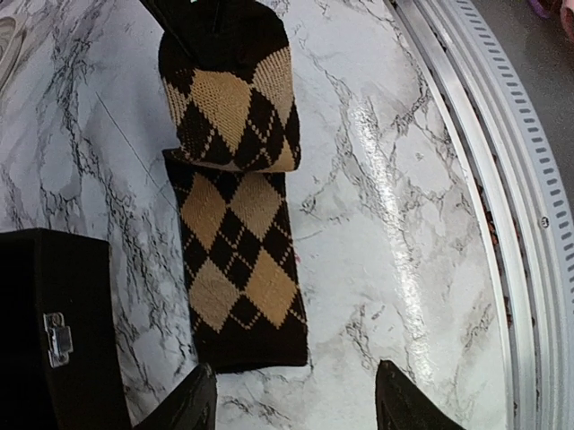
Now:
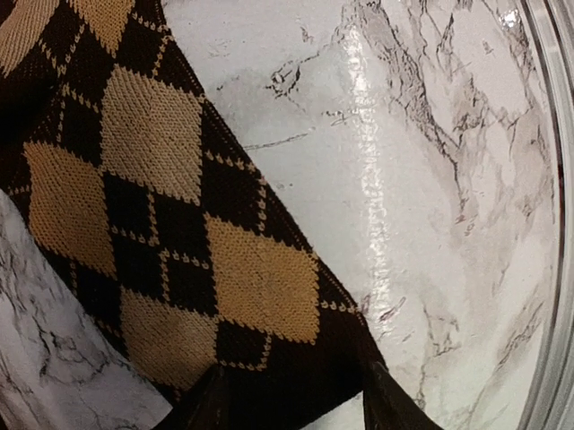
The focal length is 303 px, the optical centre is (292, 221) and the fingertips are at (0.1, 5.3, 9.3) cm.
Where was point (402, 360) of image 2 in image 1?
[390, 343]
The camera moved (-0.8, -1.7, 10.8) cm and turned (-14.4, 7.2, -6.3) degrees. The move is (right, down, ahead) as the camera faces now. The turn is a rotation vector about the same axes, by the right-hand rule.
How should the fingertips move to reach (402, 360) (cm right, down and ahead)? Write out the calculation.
In image 1: (390, 343)
Lens distortion: significant, but it mostly cancels in the depth
With the camera's turn undone = (390, 343) rotated by (14.4, -7.2, 6.3) degrees = (336, 266)
Disparity in y = 266 - 360 = -94 px
Pixels from centre = 266 - 221 = 45 px
Depth = (focal length × move down - pixels from centre × move ahead) / disparity = (303 × (-1.7) - 45 × 10.8) / (-94) = (-515.1 - 486) / (-94) = -1001.1 / (-94) = 10.7 cm
Right of the camera ≈ 4.3 cm
Down from the camera ≈ 5.6 cm
From the fingertips = (right, down, depth) - fingertips = (4.3, 5.6, 10.7) - (0.1, 5.3, 9.3) = (4.2, 0.3, 1.4) cm
Would closing now pinch that exact spot? maybe
